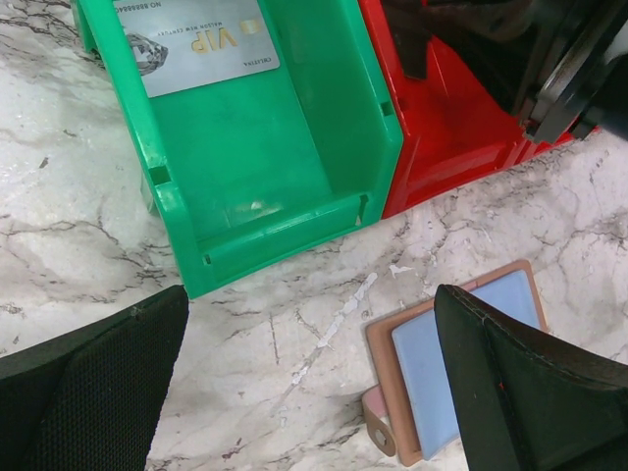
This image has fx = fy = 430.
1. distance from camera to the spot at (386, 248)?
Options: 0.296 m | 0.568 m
0.296 m
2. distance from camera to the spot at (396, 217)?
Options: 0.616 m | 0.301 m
0.301 m
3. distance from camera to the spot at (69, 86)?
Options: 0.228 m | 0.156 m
0.228 m
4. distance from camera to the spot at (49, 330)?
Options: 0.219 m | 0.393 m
0.219 m
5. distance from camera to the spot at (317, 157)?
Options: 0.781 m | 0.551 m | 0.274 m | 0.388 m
0.274 m
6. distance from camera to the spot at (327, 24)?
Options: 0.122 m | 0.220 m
0.220 m
